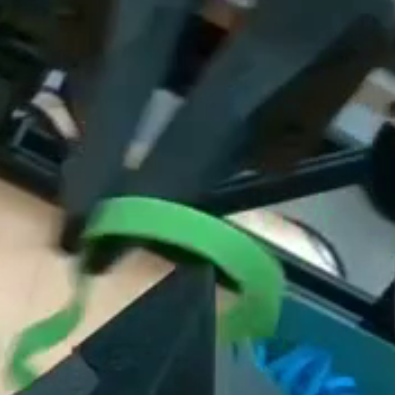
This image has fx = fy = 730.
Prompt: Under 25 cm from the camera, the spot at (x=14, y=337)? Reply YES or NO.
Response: NO

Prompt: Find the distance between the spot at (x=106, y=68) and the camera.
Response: 13.3 cm

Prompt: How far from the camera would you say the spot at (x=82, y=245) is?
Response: 11.9 cm

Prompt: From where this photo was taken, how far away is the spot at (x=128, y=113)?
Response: 13.0 cm

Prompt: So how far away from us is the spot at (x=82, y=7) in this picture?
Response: 16.7 cm

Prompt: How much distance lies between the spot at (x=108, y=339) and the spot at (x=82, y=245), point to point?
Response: 4.2 cm

